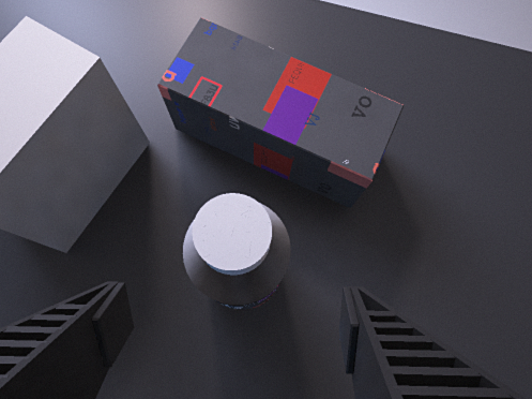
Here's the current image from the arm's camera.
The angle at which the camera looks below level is 71°.
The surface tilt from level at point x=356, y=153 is 0°.
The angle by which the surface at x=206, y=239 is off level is 0°.
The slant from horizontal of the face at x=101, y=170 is 90°.
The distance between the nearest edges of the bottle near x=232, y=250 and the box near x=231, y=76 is 0.05 meters.
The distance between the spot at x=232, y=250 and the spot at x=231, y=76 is 0.14 meters.
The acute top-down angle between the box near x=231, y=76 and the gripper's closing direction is 24°.
